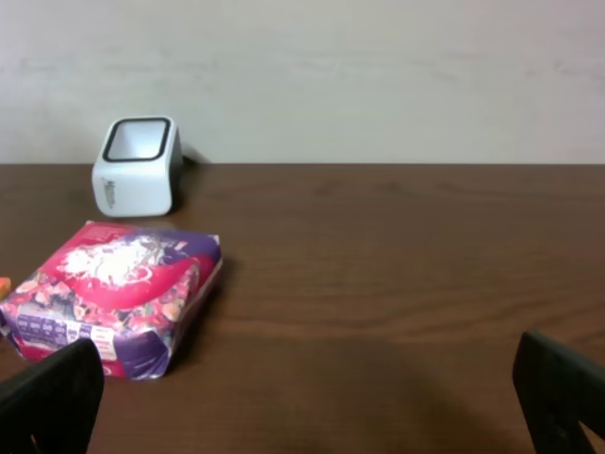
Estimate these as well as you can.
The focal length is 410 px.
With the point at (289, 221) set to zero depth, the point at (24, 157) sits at sixteen centimetres.
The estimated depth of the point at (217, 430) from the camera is twenty-five centimetres.
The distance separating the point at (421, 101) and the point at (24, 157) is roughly sixty centimetres.
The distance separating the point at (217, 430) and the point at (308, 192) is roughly thirty-three centimetres.
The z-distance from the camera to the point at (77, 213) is forty-nine centimetres.
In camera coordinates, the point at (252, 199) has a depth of fifty-one centimetres.
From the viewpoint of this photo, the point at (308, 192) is fifty-three centimetres away.
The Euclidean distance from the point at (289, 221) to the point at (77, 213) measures twenty-six centimetres.
